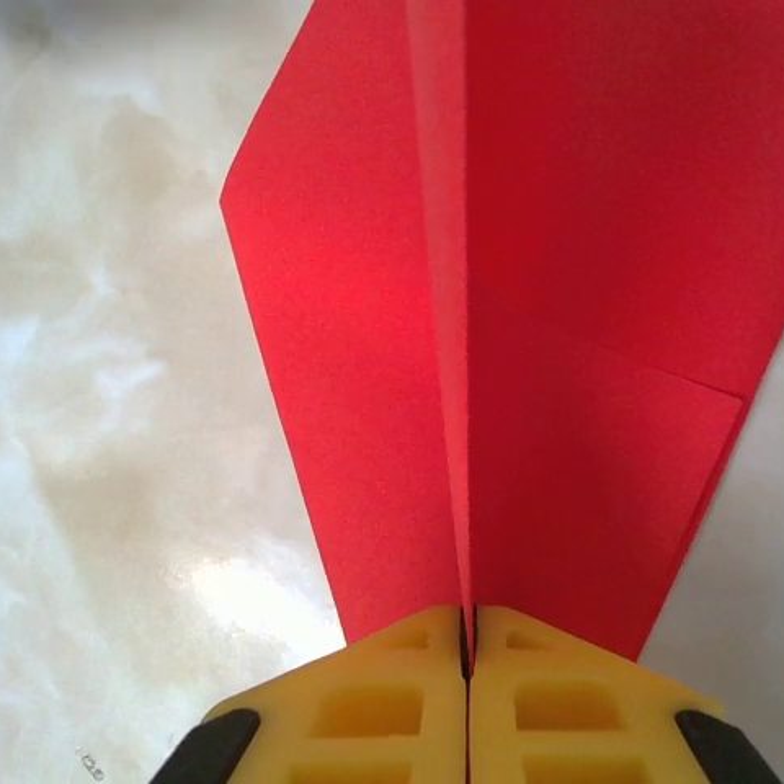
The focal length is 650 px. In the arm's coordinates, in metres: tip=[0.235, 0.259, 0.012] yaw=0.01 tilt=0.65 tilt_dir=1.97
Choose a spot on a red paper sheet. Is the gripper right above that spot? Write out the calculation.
Red paper sheet: at (631, 229)
Where the gripper would land: (479, 635)
Gap right in the picture ≈ 0.025 m
Gap up in the picture ≈ 0.060 m
Picture right, in the arm's axes = (cos(yaw), sin(yaw)) = (cos(0.01), sin(0.01)) = (1.000, 0.010)
Picture up, in the arm's axes = (-sin(yaw), cos(yaw)) = (-0.010, 1.000)
Move = gap right × picture right + gap up × picture up = 0.025 × (1.000, 0.010) + 0.060 × (-0.010, 1.000) = (0.024, 0.060) m
New position = tip + move = (0.235, 0.259) + (0.024, 0.060) = (0.259, 0.319) m
Length of the move = √(0.024² + 0.060²) = 0.065 m
Lined up (within 0.02 m)? 0.065 ≥ 0.02, so no
